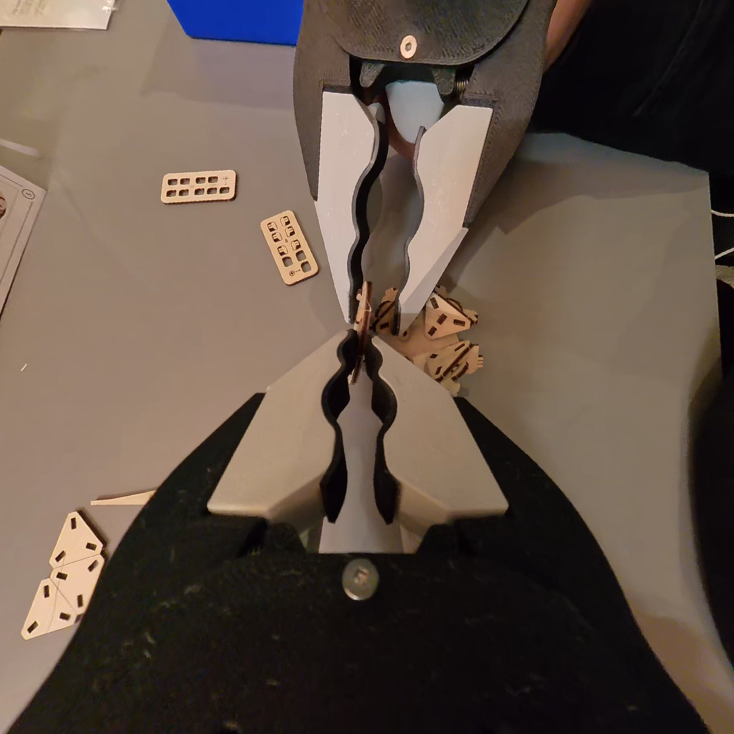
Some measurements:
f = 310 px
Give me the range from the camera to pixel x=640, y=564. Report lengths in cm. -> About 17 centimeters from the camera.
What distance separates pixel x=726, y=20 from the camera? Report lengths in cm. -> 16 centimeters from the camera.
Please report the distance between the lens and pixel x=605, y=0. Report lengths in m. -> Its depth is about 0.16 meters.
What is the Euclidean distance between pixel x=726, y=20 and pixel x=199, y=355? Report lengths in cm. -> Around 34 centimeters.
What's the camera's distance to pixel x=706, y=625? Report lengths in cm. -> Pixel x=706, y=625 sits about 16 centimeters away.
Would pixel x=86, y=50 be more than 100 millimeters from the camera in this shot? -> yes
